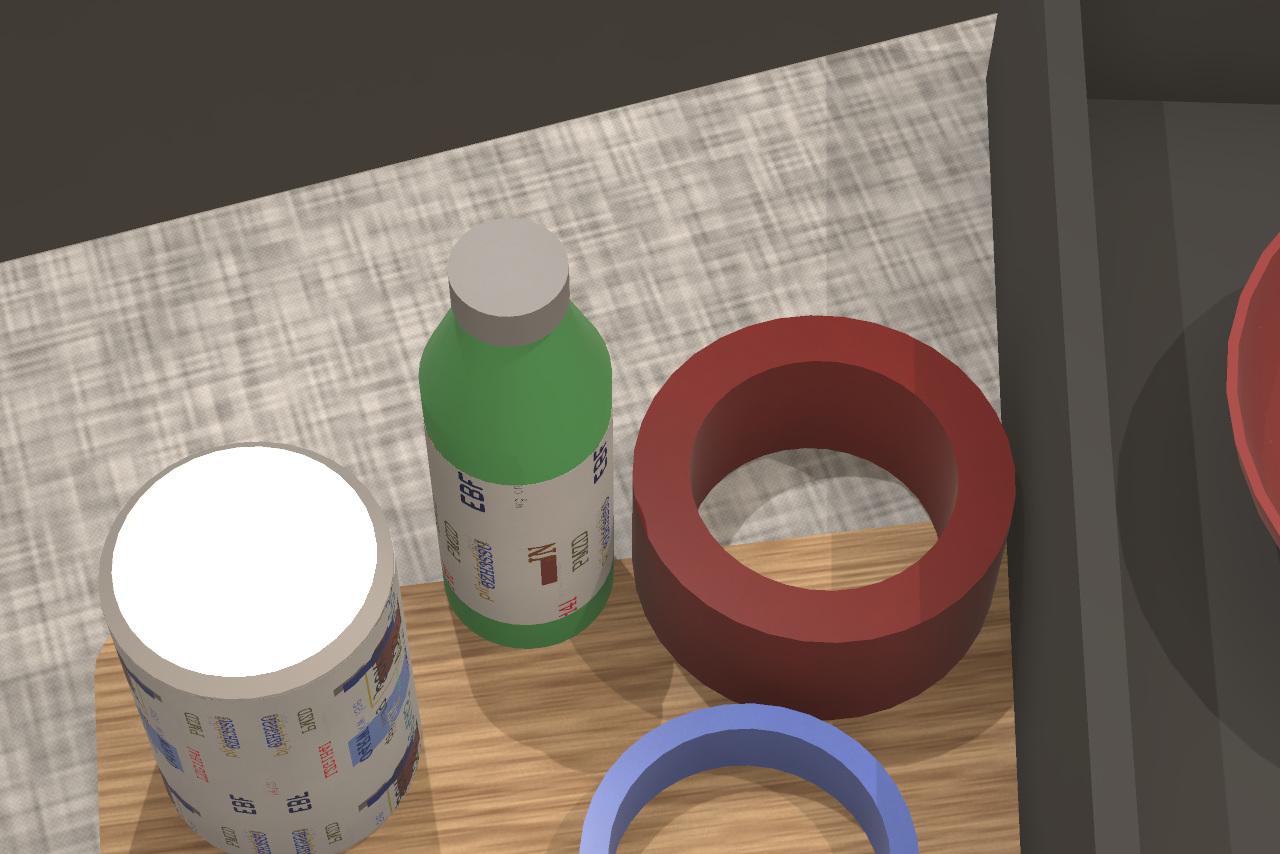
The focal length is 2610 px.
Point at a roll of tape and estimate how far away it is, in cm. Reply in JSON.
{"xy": [840, 410], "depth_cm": 78.0}
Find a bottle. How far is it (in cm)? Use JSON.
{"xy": [519, 441], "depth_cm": 66.9}
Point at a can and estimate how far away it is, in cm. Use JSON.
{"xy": [265, 647], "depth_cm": 63.9}
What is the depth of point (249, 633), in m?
0.641
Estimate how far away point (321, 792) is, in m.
0.689
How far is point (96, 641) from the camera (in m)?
0.766
